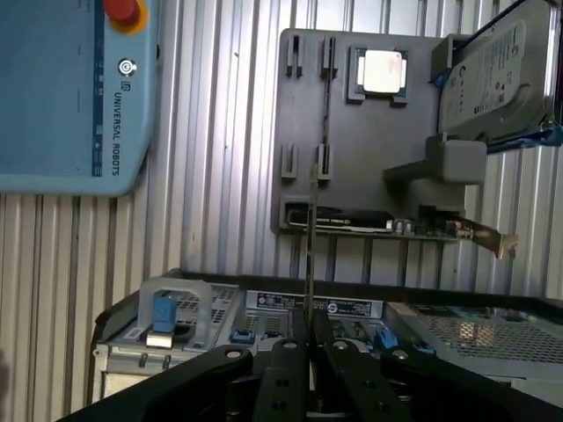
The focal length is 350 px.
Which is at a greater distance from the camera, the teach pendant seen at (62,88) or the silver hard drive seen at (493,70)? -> teach pendant
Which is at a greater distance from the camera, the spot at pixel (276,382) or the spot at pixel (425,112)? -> spot at pixel (425,112)
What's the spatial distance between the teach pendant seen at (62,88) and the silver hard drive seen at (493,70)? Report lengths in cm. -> 38.8
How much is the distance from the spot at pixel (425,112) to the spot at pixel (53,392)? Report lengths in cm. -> 50.6
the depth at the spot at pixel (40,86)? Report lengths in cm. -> 33.4
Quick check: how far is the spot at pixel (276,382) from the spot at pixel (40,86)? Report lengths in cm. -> 37.9
